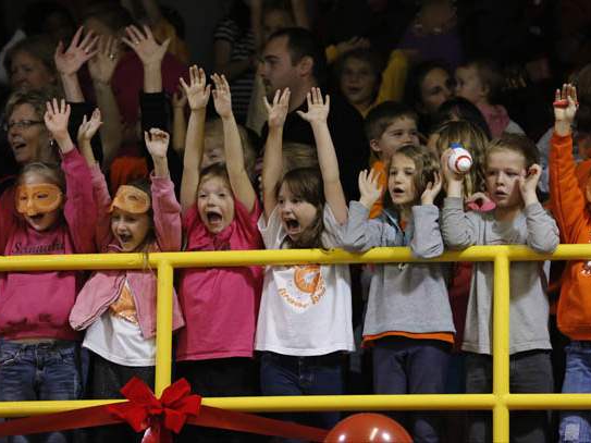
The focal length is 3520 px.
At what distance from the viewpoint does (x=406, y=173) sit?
15197mm

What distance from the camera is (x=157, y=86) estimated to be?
670 inches

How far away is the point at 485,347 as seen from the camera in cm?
1486

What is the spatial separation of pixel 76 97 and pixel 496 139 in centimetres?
285

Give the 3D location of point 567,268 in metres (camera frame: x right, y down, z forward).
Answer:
(1.17, 0.20, 15.16)

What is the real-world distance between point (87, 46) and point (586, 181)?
3366mm

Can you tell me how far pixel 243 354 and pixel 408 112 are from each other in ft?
7.78

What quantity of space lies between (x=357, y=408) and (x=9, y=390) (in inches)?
67.5

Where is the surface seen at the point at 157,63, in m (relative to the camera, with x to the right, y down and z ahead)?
(-0.68, -0.77, 17.25)

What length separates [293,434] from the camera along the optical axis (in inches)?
581

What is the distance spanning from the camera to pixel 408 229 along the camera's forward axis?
1517 cm

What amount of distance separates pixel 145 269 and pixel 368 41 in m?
4.83

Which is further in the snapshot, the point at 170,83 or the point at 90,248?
the point at 170,83

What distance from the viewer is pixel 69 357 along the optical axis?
606 inches

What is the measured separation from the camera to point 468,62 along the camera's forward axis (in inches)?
735

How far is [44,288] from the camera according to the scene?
15.5 m

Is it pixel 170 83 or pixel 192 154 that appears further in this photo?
pixel 170 83

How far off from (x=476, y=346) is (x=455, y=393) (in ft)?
1.78

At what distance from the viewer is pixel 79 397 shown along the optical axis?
1539 centimetres

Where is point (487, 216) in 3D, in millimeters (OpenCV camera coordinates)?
(832, -24, 15284)
